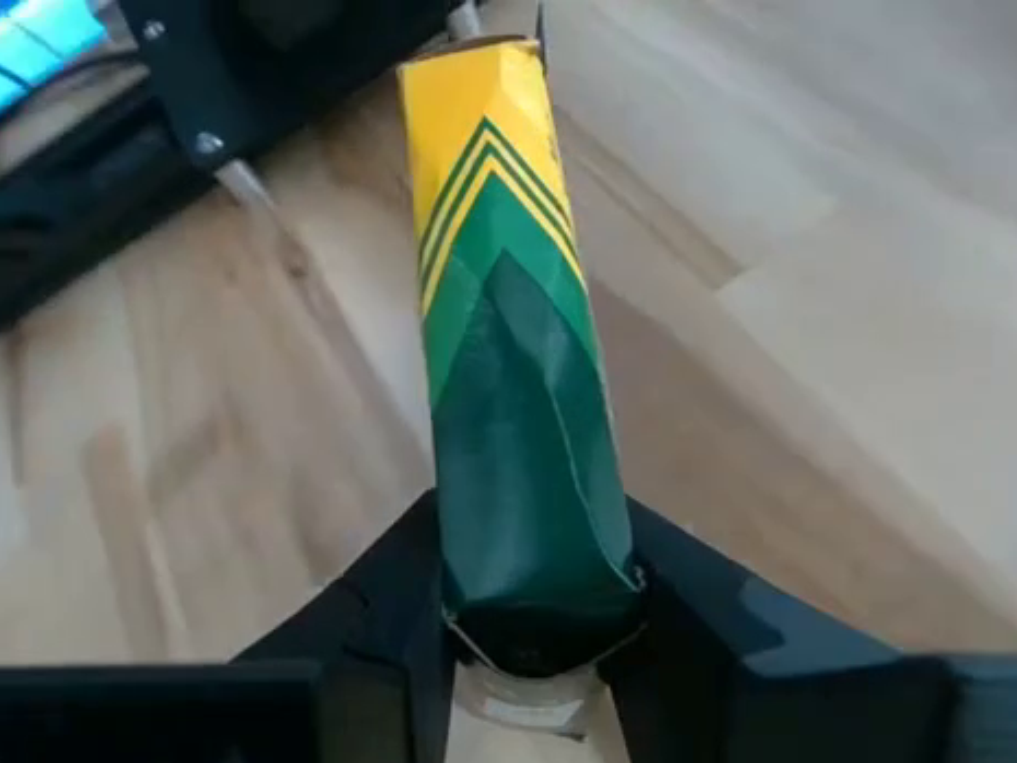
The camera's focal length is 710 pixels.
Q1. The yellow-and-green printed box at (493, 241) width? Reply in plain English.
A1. The yellow-and-green printed box at (493, 241) is approximately 2 cm in width.

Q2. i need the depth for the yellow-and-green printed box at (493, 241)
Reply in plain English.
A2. From where the picture was taken, the yellow-and-green printed box at (493, 241) is about 9 cm away.

